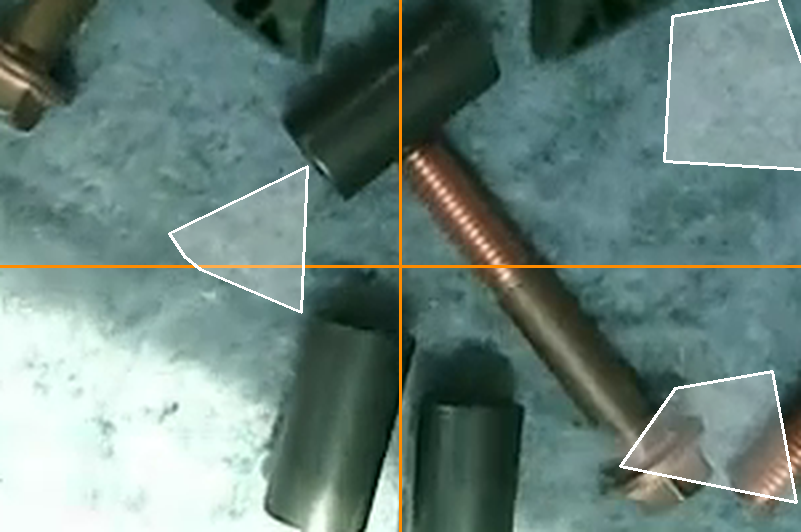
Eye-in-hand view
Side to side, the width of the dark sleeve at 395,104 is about 1.8 cm.
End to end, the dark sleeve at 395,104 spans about 3.6 cm.
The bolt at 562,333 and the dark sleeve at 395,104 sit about 4.8 cm from each other.
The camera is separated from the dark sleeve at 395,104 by 19.4 cm.
